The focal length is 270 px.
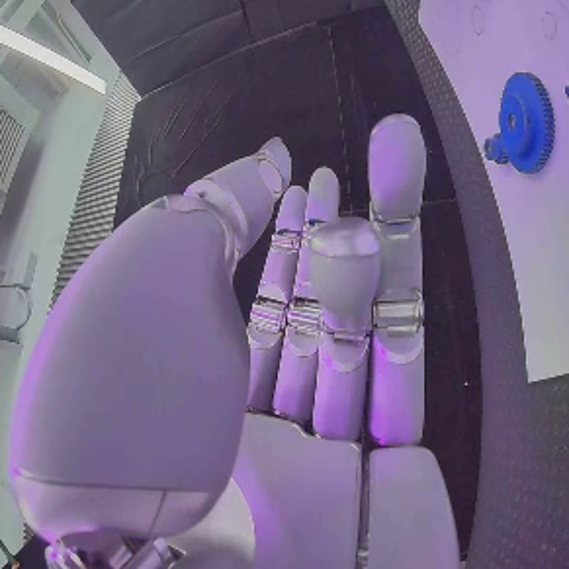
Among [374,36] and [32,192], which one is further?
[32,192]

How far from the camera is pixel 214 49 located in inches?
40.44

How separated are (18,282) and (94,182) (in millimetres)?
773

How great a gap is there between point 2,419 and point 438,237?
6.765ft

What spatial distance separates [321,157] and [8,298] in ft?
6.125

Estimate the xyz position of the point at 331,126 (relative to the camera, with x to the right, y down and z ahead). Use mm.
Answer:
(168, -407, 808)

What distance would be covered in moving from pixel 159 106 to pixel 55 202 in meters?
0.816

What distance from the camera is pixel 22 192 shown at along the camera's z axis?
3.880ft

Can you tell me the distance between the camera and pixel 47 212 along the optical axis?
1133 mm

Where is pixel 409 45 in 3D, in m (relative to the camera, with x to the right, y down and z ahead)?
(0.224, -0.299, 0.348)

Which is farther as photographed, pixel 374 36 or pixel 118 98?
pixel 118 98

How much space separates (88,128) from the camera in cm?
122.7

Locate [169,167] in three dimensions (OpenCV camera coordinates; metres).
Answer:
(-0.458, -0.384, 0.954)

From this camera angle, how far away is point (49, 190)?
117.9 centimetres

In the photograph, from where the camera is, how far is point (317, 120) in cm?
82.6

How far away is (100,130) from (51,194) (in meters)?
0.470

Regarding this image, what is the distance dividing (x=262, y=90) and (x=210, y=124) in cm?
23.9

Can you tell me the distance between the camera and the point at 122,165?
3.428 feet

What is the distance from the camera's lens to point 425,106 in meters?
0.739

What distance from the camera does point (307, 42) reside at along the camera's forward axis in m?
0.924

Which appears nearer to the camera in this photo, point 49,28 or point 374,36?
point 374,36
